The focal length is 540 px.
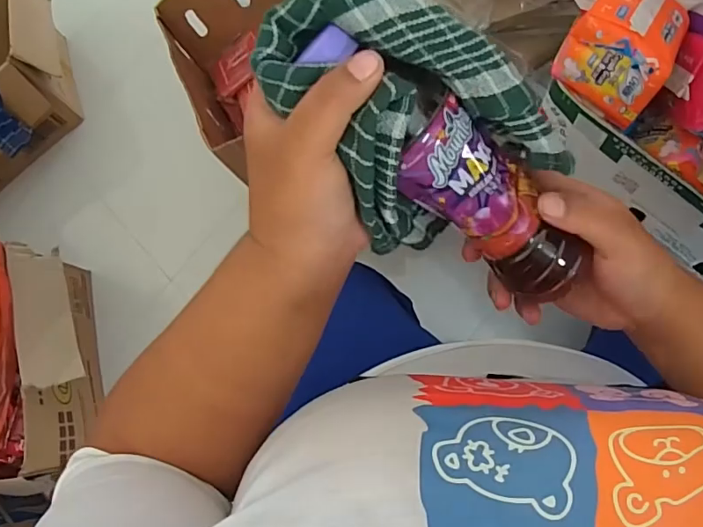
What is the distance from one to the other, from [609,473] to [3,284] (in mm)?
1044

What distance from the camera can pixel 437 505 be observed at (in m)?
0.187

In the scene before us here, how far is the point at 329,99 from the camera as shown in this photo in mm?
218

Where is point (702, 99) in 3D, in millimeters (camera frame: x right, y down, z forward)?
(292, -149, 377)

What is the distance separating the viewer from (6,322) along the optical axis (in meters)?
0.876

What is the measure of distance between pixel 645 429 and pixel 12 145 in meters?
1.491

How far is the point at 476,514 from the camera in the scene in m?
0.184

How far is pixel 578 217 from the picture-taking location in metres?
0.265

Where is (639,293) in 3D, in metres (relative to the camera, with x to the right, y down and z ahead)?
(0.169, 0.016, 0.288)

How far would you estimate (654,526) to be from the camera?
0.166 m

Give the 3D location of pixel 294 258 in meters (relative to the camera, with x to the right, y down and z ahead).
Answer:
(-0.028, -0.002, 0.262)

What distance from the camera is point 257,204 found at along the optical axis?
264 millimetres

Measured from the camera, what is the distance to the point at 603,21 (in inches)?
14.32

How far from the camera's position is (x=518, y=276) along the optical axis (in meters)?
0.291
